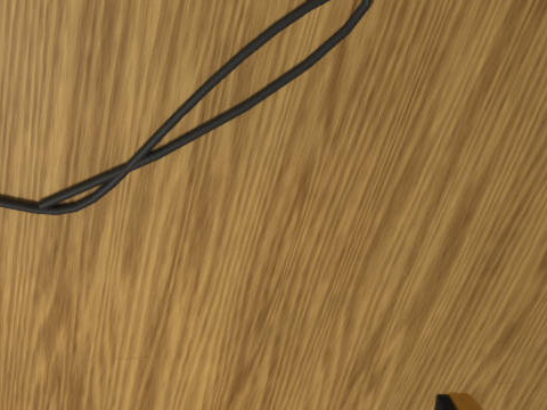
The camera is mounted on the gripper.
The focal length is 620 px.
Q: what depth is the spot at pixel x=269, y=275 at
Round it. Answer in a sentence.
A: From the lens, the spot at pixel x=269, y=275 is about 0.30 metres away.
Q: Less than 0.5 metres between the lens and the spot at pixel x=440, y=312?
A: Yes.
